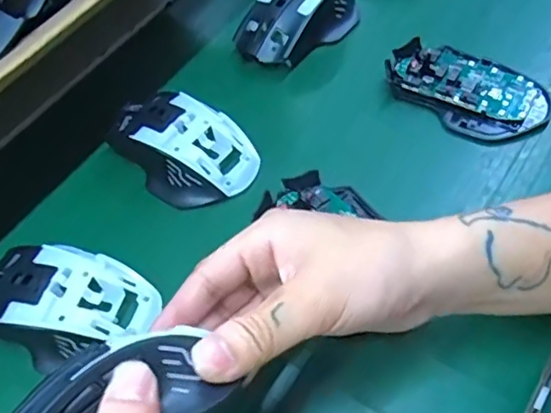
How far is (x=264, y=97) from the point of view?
1.537 feet

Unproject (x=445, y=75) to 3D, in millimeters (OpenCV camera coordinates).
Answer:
(125, -96, 434)

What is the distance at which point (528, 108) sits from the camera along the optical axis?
1.355ft

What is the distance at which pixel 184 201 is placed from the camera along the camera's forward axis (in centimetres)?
40.3

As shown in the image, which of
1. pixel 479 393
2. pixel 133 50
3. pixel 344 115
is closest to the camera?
pixel 479 393

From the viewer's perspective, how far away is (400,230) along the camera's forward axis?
0.888 ft

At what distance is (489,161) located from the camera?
400 mm

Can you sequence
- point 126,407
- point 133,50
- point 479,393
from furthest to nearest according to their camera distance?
1. point 133,50
2. point 479,393
3. point 126,407

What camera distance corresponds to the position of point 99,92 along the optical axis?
595 millimetres

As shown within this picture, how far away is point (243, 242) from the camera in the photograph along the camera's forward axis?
0.912 ft

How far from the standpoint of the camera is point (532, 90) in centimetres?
42.2

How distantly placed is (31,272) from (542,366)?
286 millimetres

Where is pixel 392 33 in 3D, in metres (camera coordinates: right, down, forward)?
(0.093, -0.138, 0.474)

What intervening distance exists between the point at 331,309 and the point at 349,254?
0.087 ft

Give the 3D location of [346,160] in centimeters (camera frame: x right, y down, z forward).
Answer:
(5.1, -3.3, 42.7)

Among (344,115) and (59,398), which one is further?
(344,115)

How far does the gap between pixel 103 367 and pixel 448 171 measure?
0.891ft

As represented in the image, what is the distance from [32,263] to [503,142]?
1.035 ft

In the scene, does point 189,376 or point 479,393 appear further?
point 479,393

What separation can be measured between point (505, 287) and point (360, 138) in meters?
0.184

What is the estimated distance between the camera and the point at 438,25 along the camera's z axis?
1.542ft

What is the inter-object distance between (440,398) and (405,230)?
104 millimetres

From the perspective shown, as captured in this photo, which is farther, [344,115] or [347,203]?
[344,115]
